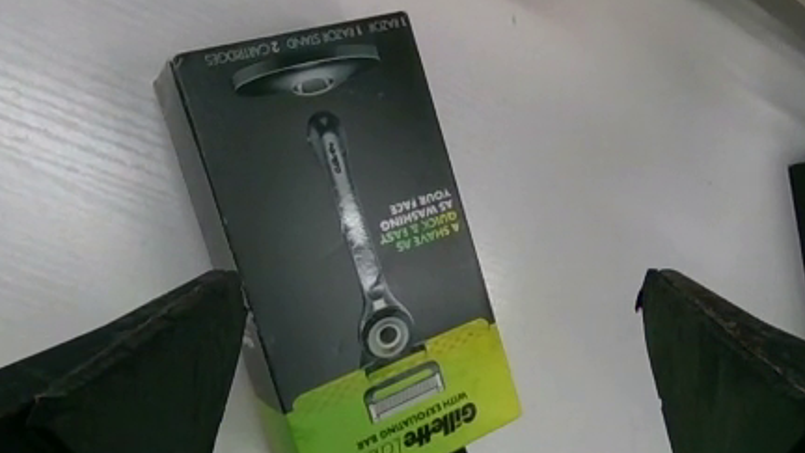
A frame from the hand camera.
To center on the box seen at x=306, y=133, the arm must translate left.
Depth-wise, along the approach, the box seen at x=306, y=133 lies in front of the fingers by 11 centimetres.
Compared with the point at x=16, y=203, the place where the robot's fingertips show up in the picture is lower.
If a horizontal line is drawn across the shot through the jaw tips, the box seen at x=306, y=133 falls above it.
